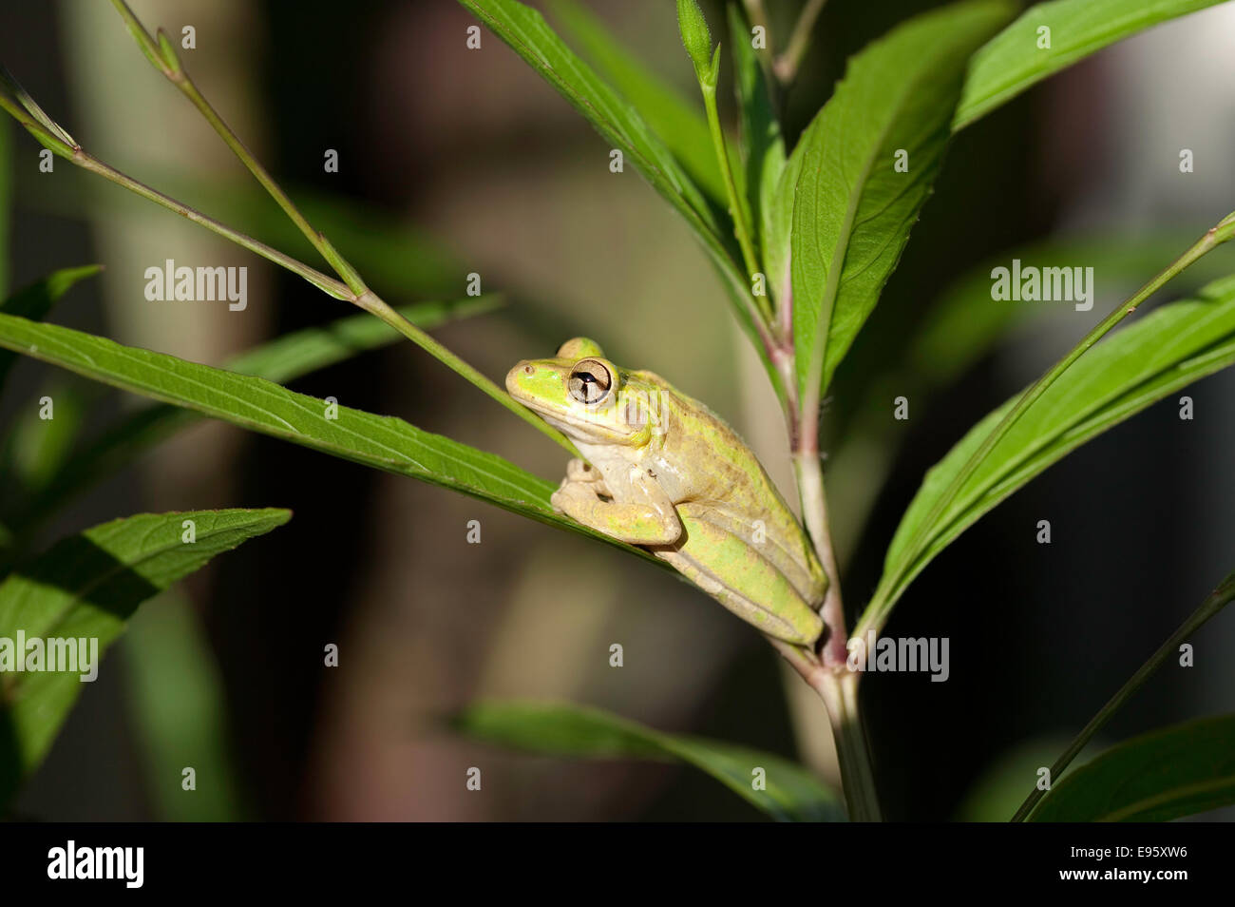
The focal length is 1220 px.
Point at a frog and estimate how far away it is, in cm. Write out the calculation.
Position in the image: (674, 486)
Opposite edges: (523, 359), (823, 622)
Size in pixels = √((823 - 523)² + (622 - 359)²) = 399 px
Physical size ≈ 5.0 cm
Distance from the camera = focal length × physical size / size in pixels = 1220 × 5.0 / 399 = 15.3 cm
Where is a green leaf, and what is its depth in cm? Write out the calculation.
Position in the image: (651, 745)
Opposite edges: (462, 712), (836, 800)
Size in pixels = √((836 - 462)² + (800 - 712)²) = 384 px
Physical size ≈ 5.3 cm
Distance from the camera = focal length × physical size / size in pixels = 1220 × 5.3 / 384 = 16.8 cm
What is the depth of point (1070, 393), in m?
0.133
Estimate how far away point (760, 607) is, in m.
0.131
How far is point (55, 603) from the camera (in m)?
0.132
